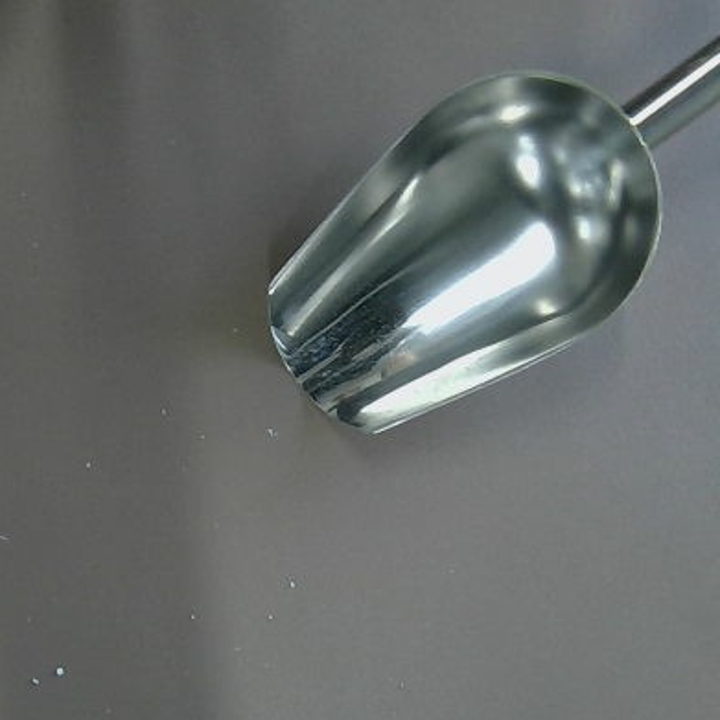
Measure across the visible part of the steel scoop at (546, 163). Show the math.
Real size ≈ 9.0 cm
Edge pixels: (467, 84), (647, 264)
Apparent size = √((647 − 467)² + (264 − 84)²) = 255 px
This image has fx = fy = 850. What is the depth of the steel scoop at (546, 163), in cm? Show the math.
Depth = focal length × real size / apparent size = 850 × 9.0 / 255 = 30.0 cm
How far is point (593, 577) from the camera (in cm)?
34.6
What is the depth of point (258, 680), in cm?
35.1
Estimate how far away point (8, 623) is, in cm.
35.0
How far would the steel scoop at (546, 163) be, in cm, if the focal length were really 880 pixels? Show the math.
Depth = focal length × real size / apparent size = 880 × 9.0 / 255 = 31.1 cm
